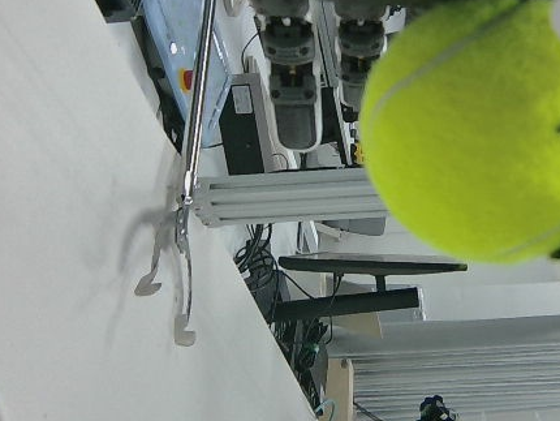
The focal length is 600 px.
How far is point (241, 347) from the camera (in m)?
0.870
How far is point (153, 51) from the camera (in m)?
0.778
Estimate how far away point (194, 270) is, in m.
0.701
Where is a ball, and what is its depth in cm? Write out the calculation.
Pixel: (494, 158)
Endpoints: (421, 15), (544, 254)
Span in the image = √((544 − 421)² + (254 − 15)²) = 269 px
True span ≈ 5.7 cm
Depth = focal length × true span / span in the image = 600 × 5.7 / 269 = 12.7 cm
